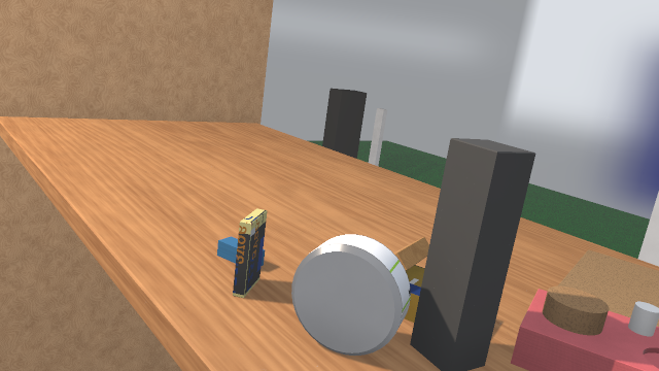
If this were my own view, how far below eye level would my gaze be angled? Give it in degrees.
14

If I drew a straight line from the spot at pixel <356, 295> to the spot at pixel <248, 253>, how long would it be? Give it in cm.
11.4

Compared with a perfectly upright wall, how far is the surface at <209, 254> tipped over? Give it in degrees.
90

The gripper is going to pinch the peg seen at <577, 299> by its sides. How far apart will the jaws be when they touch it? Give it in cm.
4.5

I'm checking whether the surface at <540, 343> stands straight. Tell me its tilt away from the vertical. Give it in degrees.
0

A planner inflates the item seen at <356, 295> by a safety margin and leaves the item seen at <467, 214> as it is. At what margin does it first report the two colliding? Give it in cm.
1.5

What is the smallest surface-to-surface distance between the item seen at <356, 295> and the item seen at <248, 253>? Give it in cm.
5.6

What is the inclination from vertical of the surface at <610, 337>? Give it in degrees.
90

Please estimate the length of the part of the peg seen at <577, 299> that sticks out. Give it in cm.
1.9

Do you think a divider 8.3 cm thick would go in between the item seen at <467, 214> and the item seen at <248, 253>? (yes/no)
yes

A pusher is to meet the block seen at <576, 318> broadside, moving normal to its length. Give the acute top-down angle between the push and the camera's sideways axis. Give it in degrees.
61

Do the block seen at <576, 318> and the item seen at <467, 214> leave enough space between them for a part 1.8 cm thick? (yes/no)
yes

